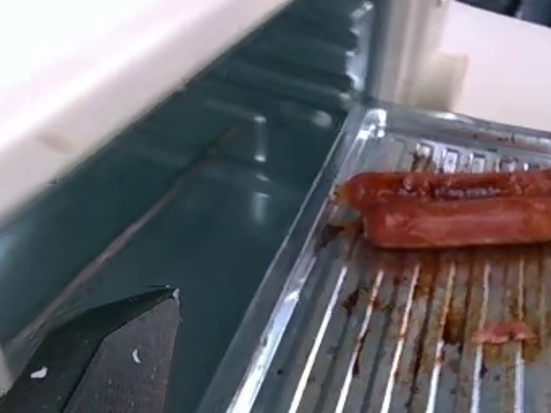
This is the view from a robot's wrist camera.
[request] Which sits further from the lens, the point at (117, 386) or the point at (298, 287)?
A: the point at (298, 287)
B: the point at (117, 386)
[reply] A
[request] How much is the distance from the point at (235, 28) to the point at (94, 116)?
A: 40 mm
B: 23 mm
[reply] A
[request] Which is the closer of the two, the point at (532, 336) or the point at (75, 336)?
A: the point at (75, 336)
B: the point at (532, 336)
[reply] A
